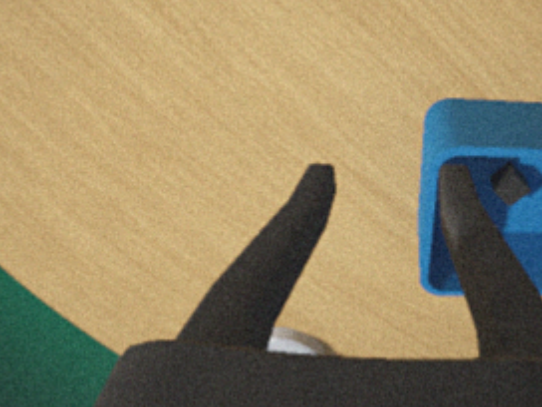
How far back from the lens is the cube at pixel x=509, y=184 (centimetres)? Leave out the unit. 32.5
I want to know how far the cube at pixel x=509, y=184 is from the surface at x=383, y=6. Answer in centimetres. Leave out the unit. 16.9
Compared with the surface at x=287, y=72, is the surface at x=365, y=292 farther from the camera? Answer yes or no. Yes.
